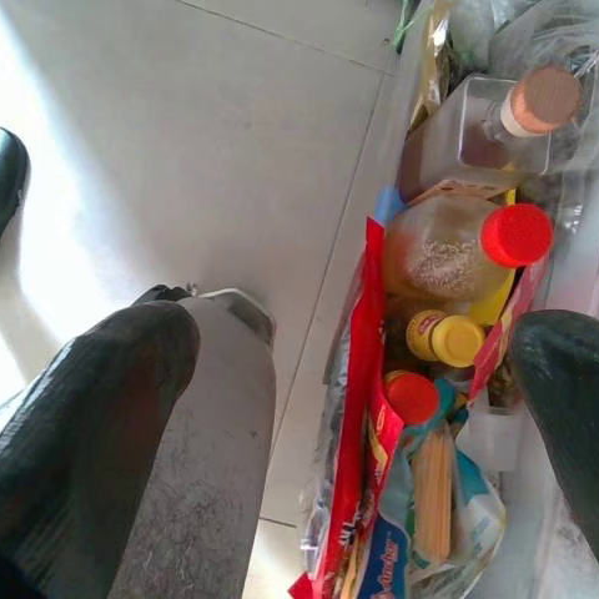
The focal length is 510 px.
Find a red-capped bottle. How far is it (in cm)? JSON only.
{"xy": [516, 233], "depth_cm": 30.8}
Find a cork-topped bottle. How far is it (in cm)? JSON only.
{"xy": [544, 101], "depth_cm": 29.3}
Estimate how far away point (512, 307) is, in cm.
33.3
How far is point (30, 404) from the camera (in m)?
0.061
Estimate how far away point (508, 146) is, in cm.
34.1
